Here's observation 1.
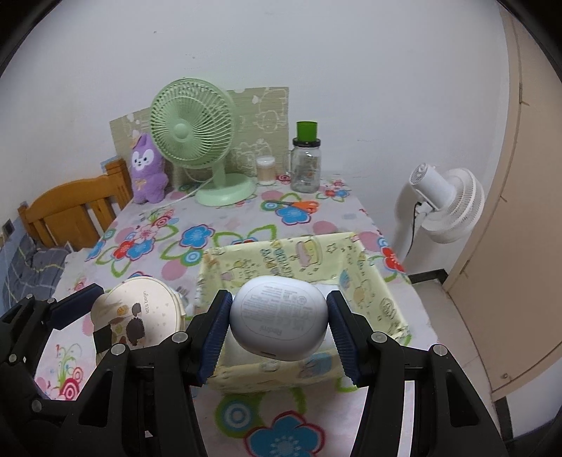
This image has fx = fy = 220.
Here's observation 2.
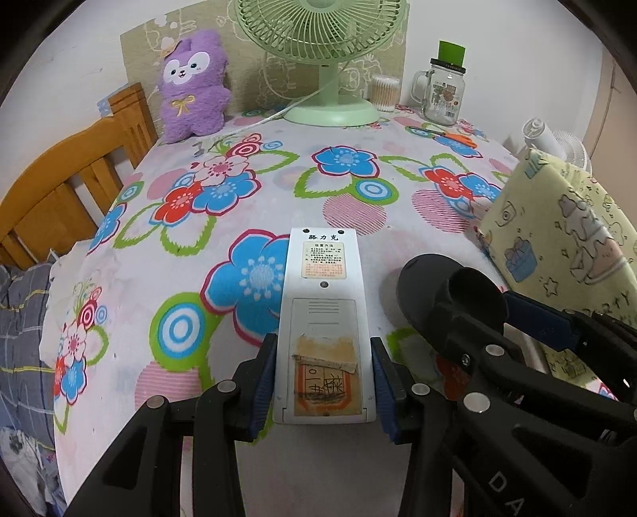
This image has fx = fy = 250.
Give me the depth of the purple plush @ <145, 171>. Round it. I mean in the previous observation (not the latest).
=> around 20 inches
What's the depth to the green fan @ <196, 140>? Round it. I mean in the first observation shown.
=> around 15 inches
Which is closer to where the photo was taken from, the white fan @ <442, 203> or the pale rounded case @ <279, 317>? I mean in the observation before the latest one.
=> the pale rounded case
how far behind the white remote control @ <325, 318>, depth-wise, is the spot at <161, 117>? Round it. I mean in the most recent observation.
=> around 7 inches
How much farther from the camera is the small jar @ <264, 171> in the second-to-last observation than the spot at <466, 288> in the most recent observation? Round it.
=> 18 inches
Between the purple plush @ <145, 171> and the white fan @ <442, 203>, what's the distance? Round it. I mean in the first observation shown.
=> around 36 inches
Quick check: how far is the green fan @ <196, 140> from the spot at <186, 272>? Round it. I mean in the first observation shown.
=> around 10 inches
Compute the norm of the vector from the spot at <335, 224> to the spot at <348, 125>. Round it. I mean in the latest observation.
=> around 10 inches
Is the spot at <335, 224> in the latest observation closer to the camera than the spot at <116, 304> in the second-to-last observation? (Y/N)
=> N
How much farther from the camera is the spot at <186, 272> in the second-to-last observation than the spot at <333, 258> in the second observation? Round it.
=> 9 inches
